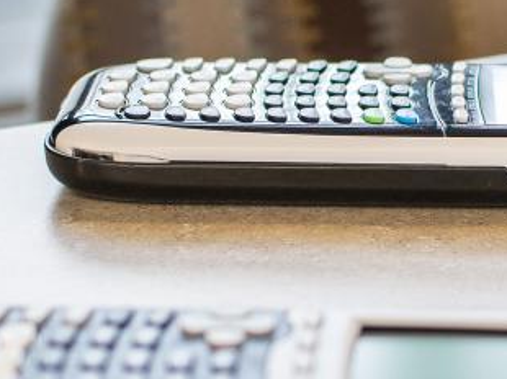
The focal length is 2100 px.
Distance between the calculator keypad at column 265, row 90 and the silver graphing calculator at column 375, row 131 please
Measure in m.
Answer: roughly 0.047 metres
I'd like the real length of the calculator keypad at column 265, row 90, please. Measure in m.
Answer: roughly 0.100 metres
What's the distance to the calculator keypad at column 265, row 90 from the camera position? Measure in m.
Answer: roughly 0.635 metres
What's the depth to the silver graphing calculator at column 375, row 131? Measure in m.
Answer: roughly 0.605 metres
